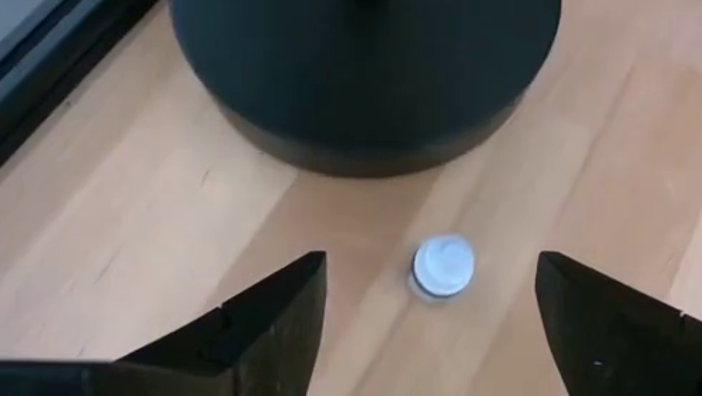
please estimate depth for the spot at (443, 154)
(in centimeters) Approx. 17.2 centimeters.
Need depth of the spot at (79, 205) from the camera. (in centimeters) Approx. 18.1 centimeters.
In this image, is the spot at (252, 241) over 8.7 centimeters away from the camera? Yes.
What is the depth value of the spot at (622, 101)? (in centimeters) Approx. 18.9 centimeters.
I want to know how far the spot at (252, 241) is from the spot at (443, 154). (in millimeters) Approx. 79 millimeters.
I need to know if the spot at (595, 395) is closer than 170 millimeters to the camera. Yes.
